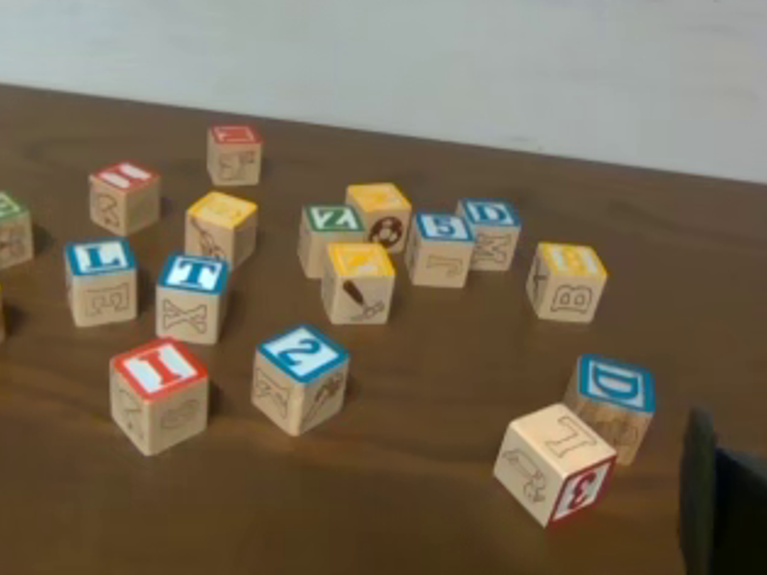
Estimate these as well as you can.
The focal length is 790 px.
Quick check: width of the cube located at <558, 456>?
Just about 4.5 centimetres.
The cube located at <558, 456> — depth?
Depth: 29.7 centimetres.
